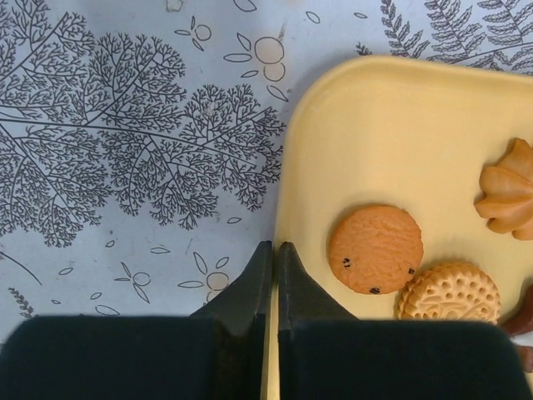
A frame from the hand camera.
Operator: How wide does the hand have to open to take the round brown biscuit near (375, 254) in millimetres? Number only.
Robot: 41
